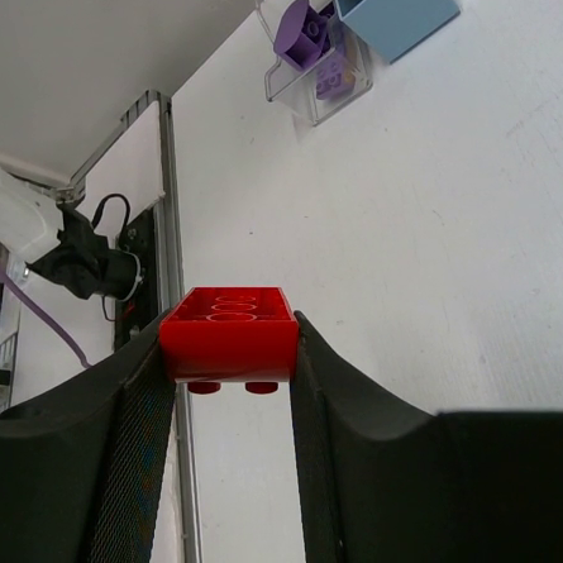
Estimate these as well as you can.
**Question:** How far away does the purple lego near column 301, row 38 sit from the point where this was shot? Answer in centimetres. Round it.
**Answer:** 47 centimetres

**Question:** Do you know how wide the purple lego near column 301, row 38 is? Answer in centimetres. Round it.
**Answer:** 6 centimetres

